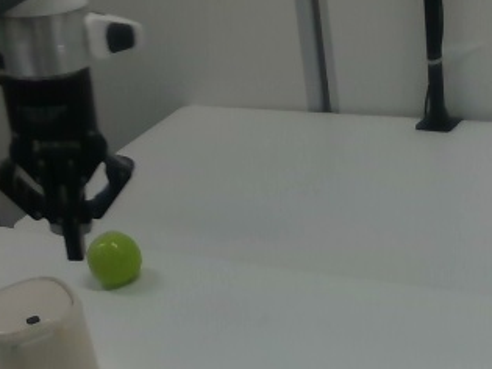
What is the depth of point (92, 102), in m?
0.822
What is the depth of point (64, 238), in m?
0.877
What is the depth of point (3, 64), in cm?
76.9
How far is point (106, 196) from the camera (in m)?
0.856
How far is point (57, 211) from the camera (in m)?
0.862
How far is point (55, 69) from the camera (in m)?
0.770
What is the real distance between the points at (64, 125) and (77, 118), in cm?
1.3
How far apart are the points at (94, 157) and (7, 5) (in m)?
0.163
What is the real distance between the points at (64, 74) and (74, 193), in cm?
10.8
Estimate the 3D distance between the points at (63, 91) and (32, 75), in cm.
2.8
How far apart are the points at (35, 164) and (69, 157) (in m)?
0.032
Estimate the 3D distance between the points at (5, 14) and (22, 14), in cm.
2.3
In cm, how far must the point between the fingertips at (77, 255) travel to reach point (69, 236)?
2.8
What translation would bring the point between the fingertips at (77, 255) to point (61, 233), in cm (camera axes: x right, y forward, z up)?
-1.0, -2.0, 1.9
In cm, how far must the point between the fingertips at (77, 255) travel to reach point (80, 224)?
4.1
